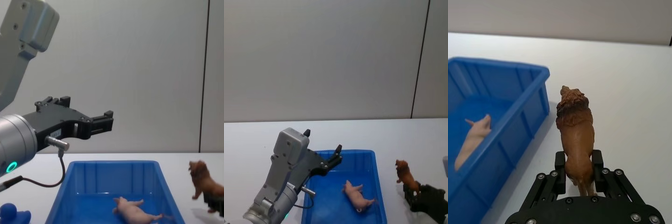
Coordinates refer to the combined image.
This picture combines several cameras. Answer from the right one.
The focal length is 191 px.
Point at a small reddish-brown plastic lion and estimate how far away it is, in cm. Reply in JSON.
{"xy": [575, 132], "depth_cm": 16.1}
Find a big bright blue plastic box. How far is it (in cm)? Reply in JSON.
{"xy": [496, 64], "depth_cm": 27.9}
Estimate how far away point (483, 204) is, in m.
0.19
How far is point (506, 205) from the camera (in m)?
0.20
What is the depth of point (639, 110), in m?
0.29
